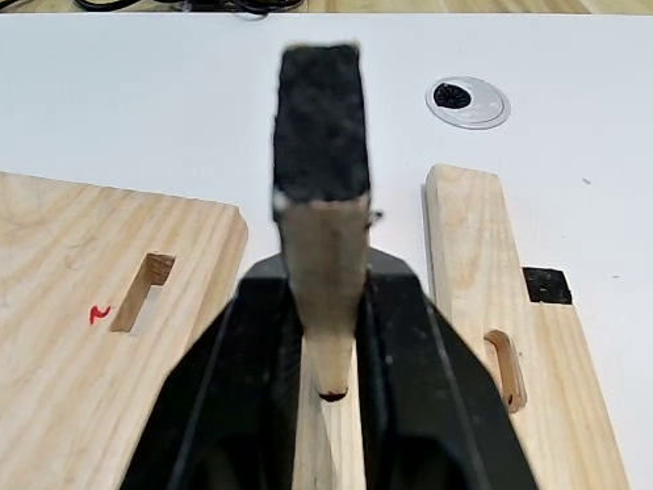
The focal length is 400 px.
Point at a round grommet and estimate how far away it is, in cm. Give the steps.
Pixel: (465, 103)
Edge pixels: (426, 97), (509, 107)
Span in the image = sqrt((509 - 426)^2 + (107 - 97)^2) = 84 px
Real span ≈ 5.9 cm
Depth = focal length * real span / span in the image = 400 * 5.9 / 84 = 28.1 cm
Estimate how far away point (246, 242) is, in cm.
19.8
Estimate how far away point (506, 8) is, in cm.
38.5
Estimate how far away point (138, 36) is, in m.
0.32
